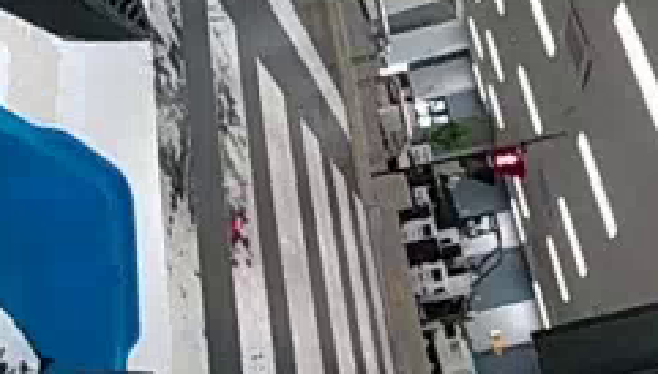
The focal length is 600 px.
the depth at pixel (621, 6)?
176.4 inches
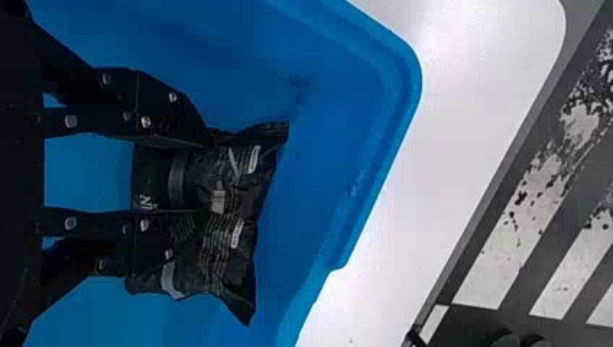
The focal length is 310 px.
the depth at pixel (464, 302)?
62.9 inches
